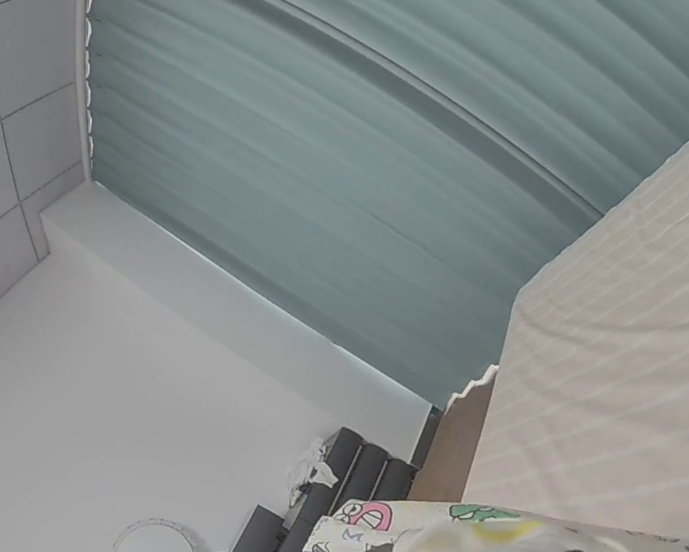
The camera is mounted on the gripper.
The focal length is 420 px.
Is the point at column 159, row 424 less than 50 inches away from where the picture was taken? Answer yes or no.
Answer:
No
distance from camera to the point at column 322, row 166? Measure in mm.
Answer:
Looks like 1881 millimeters.
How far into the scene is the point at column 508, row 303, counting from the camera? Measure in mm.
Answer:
1881 millimeters, roughly.
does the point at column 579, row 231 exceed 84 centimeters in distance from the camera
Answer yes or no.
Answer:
Yes
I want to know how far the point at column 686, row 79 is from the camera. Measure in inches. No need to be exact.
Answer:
I'd estimate 40 inches.
